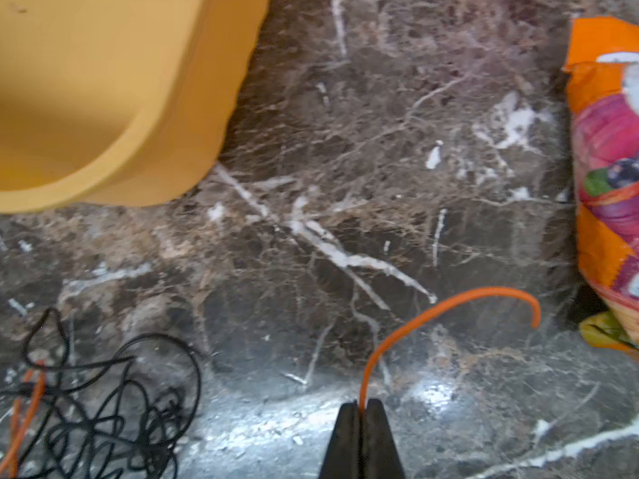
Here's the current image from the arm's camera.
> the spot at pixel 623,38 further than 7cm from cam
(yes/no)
Yes.
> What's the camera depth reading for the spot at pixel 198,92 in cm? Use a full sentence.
As far as I can tell, the spot at pixel 198,92 is 11.7cm from the camera.
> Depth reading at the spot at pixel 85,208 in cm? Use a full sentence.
In this image, the depth of the spot at pixel 85,208 is roughly 16.7cm.
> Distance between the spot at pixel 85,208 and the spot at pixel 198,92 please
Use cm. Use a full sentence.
Taking depth into account, the spot at pixel 85,208 and the spot at pixel 198,92 are 9.3cm apart.
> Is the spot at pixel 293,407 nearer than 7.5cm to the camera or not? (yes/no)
No.
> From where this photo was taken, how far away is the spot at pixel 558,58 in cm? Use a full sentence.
The z-distance from the camera to the spot at pixel 558,58 is 14.4cm.
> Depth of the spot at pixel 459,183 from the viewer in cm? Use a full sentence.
In camera coordinates, the spot at pixel 459,183 has a depth of 14.7cm.
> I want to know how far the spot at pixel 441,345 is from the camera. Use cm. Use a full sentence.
In camera coordinates, the spot at pixel 441,345 has a depth of 14.5cm.
